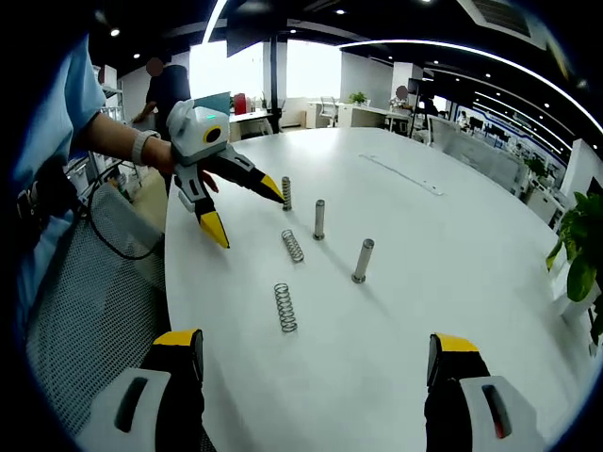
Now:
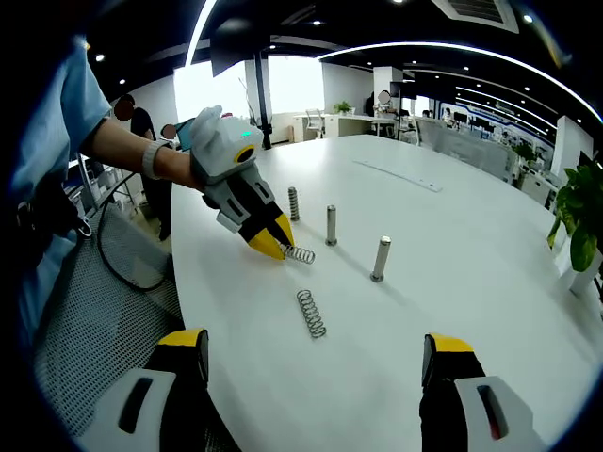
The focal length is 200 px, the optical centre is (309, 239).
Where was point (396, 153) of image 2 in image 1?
[404, 150]
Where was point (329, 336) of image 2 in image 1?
[301, 332]
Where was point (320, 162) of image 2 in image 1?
[327, 152]
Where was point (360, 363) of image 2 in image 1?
[326, 363]
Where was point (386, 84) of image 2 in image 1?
[405, 80]
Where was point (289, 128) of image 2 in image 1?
[302, 113]
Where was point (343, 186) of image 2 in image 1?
[342, 180]
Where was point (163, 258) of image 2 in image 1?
[156, 237]
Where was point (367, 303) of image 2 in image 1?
[344, 304]
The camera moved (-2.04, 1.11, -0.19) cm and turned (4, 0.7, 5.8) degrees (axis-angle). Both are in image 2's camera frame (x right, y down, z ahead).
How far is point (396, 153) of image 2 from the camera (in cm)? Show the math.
Same point in image 1: (404, 150)
Lens distortion: too large to triangulate
Depth by eye ≈ 74.3 cm
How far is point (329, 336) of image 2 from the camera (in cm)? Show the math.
Same point in image 1: (301, 332)
Lens distortion: too large to triangulate
Depth by eye ≈ 17.8 cm
